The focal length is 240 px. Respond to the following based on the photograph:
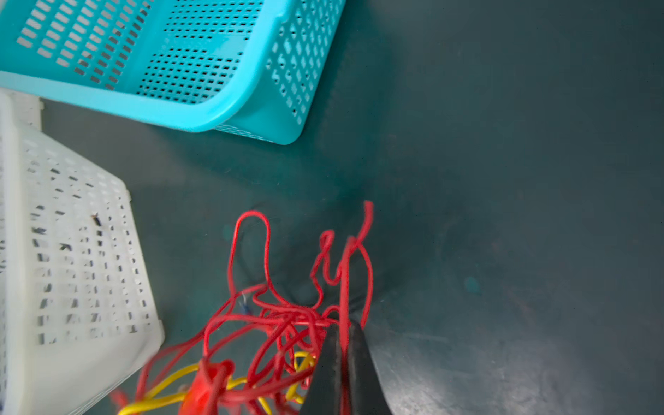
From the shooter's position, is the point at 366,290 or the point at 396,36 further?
the point at 396,36

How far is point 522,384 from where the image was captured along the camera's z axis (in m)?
0.140

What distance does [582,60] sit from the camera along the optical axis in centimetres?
16.4

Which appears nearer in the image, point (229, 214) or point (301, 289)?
point (301, 289)

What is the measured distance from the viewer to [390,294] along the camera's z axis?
6.95 inches

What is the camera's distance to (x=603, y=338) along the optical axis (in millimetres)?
132

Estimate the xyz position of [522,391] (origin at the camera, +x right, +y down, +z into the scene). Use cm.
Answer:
(11.5, 10.3, 14.0)

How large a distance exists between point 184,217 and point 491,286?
0.286m

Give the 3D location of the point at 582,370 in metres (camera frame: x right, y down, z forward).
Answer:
(0.145, 0.088, 0.133)

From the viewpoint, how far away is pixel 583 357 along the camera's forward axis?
0.438 feet

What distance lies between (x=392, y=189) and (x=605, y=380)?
161 millimetres

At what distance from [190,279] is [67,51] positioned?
293 millimetres

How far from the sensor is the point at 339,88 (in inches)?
9.06

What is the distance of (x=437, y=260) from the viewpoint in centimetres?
17.0

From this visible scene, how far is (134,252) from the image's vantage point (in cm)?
24.5

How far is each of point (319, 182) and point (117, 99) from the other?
14.6cm

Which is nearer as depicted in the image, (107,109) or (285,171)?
(107,109)

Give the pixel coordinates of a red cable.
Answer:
(342, 276)
